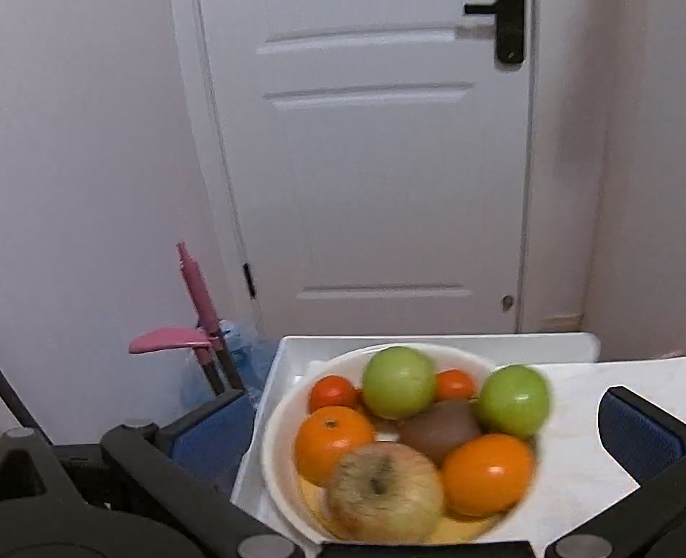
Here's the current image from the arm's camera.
At what distance from the camera does the round white bowl located at (280, 465) appear, in mm?
364 mm.
The point at (140, 317) — depth, in mm?
1104 mm.
Which is at less depth: the point at (121, 253) or the point at (295, 92)?
The point at (121, 253).
Work out how far the point at (306, 203) is from the camera's viewpoint. [mm]
1404 mm.
Distance of the point at (441, 32) from camera < 1800 mm?
Yes.
Camera distance of the point at (390, 207), in mm?
1365 mm.
The point at (89, 400) is less than 2200 mm from camera, true?
Yes.
